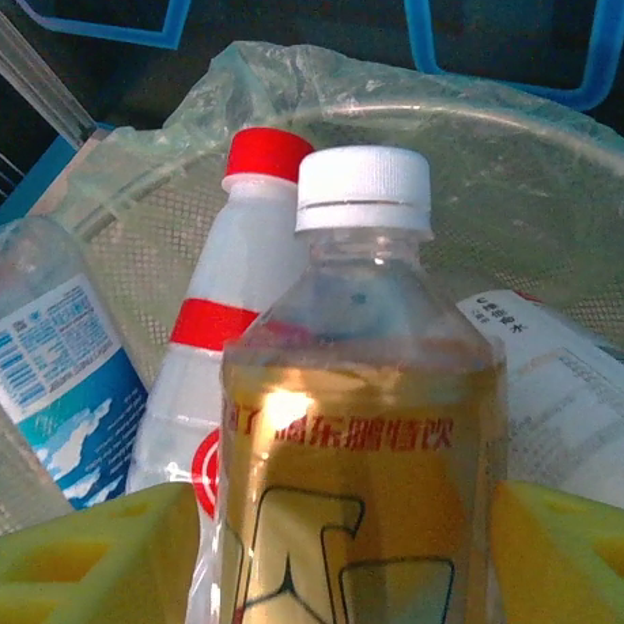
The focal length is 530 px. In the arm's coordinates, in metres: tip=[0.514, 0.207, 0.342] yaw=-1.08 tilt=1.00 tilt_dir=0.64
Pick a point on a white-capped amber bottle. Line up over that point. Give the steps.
White-capped amber bottle: pixel (359, 388)
Going straight down, the gripper lands at: (343, 509)
Offset right in the picture: about 0.005 m
Offset up in the picture: about 0.019 m
Picture right, in the arm's axes = (cos(yaw), sin(yaw)) = (cos(-1.08), sin(-1.08)) = (0.471, -0.882)
Picture up, in the arm's axes = (-sin(yaw), cos(yaw)) = (0.882, 0.471)
Move = offset right * picture right + offset up * picture up = 0.005 * (0.471, -0.882) + 0.019 * (0.882, 0.471) = (0.019, 0.005) m
Goal = tip + move = (0.514, 0.207) + (0.019, 0.005) = (0.533, 0.212) m
Distance to move = sqrt(0.019^2 + 0.005^2) = 0.01965 m
Already lined up (within 0.02 m)? 0.01965 < 0.02, so yes
